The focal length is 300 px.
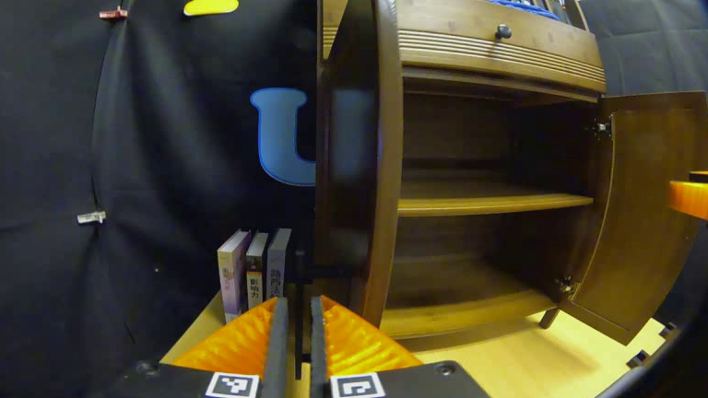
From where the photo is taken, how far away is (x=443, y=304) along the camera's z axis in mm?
625

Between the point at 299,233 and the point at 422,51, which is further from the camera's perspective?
the point at 299,233

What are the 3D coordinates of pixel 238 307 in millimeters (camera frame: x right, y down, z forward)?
(-237, 278, 571)

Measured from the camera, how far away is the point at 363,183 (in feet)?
0.453

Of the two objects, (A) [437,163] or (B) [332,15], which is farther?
(A) [437,163]

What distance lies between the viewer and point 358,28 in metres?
0.130

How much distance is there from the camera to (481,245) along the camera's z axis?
2.793 ft

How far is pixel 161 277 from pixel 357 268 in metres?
0.939

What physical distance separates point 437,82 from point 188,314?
1.063 m

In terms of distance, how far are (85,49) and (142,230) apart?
0.662m

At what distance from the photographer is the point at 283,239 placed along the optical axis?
623 millimetres

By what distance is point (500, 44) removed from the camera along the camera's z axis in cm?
35.5

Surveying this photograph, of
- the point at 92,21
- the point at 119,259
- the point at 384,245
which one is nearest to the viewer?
the point at 384,245

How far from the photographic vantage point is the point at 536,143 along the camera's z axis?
2.090ft

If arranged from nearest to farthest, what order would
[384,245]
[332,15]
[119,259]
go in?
1. [384,245]
2. [332,15]
3. [119,259]

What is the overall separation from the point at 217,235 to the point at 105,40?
31.01 inches

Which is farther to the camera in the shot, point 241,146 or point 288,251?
point 241,146

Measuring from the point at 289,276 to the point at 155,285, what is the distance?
58.2cm

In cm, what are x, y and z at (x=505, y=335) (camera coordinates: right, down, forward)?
(37.7, 38.1, 57.0)

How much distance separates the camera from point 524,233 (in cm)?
74.4

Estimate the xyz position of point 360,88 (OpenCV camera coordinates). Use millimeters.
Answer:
(5, -61, 136)

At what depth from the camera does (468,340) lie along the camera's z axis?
1.888 feet

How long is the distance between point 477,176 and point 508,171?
0.368 feet
